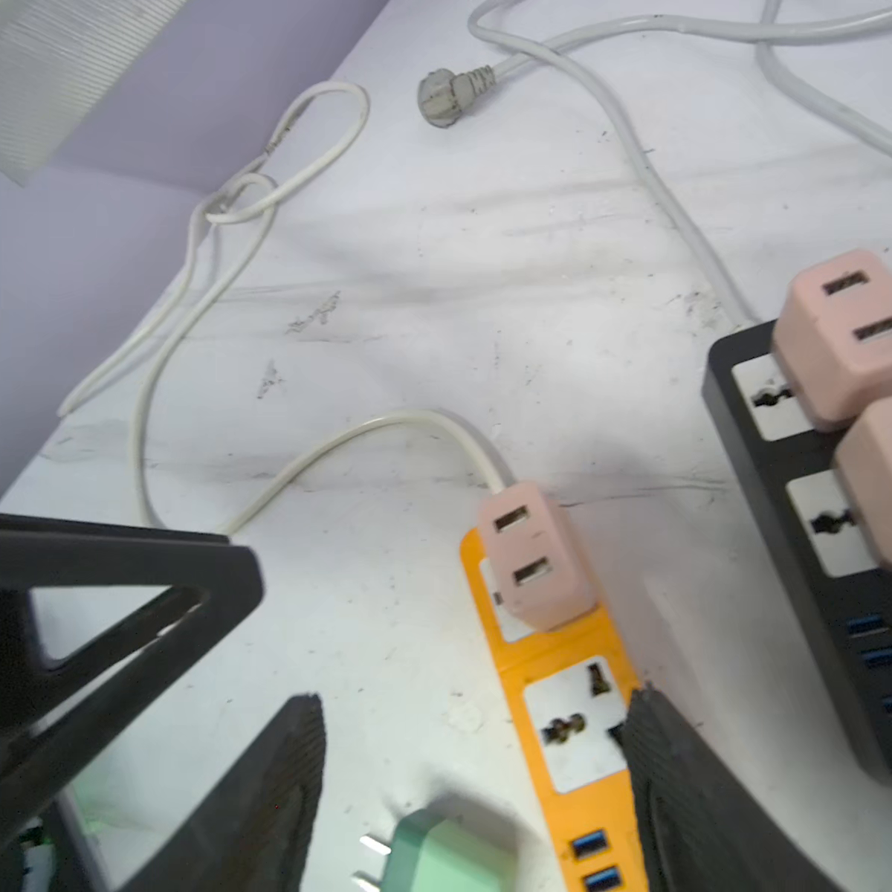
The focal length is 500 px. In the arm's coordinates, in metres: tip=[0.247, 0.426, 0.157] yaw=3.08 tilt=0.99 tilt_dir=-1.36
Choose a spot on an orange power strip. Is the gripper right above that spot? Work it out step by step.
Orange power strip: at (548, 664)
Going straight down, the gripper lands at: (571, 709)
Error right in the image ≈ -0.007 m
Error up in the image ≈ 0.015 m
Image right, in the arm's axes = (cos(yaw), sin(yaw)) = (cos(3.08), sin(3.08)) = (-0.998, 0.062)
Image up, in the arm's axes = (-sin(yaw), cos(yaw)) = (-0.062, -0.998)
Move = error right × image right + error up × image up = -0.007 × (-0.998, 0.062) + 0.015 × (-0.062, -0.998) = (0.006, -0.015) m
Goal = tip + move = (0.247, 0.426) + (0.006, -0.015) = (0.253, 0.411) m
Distance to move = √(0.006² + (-0.015)²) = 0.016 m
Lined up (within 0.02 m)? 0.016 < 0.02, so yes
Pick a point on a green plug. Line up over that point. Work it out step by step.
Green plug: at (440, 859)
Going straight down, the gripper lands at: (571, 709)
Error right in the image ≈ -0.053 m
Error up in the image ≈ -0.046 m
Image right, in the arm's axes = (cos(yaw), sin(yaw)) = (cos(3.08), sin(3.08)) = (-0.998, 0.062)
Image up, in the arm's axes = (-sin(yaw), cos(yaw)) = (-0.062, -0.998)
Move = error right × image right + error up × image up = -0.053 × (-0.998, 0.062) + (-0.046) × (-0.062, -0.998) = (0.056, 0.043) m
Goal = tip + move = (0.247, 0.426) + (0.056, 0.043) = (0.303, 0.469) m
Distance to move = √(0.056² + 0.043²) = 0.071 m
Lined up before the move (within 0.02 m)? 0.071 ≥ 0.02, so no
